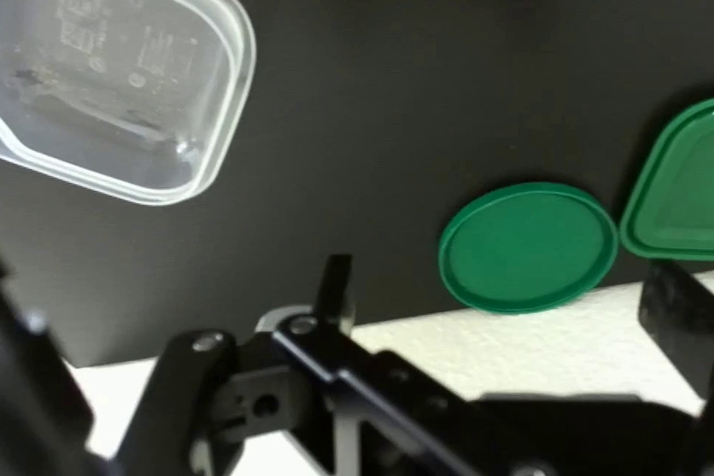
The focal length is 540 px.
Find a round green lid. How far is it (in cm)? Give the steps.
Location: (527, 248)
Endpoints: (440, 265), (615, 230)
Apparent span = √((615 - 440)² + (265 - 230)²) = 178 px
Physical span ≈ 8.7 cm
Distance = focal length · physical span / apparent span = 540 · 8.7 / 178 = 26.4 cm
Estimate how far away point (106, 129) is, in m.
0.211
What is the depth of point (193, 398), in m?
0.091
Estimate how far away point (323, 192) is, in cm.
24.8
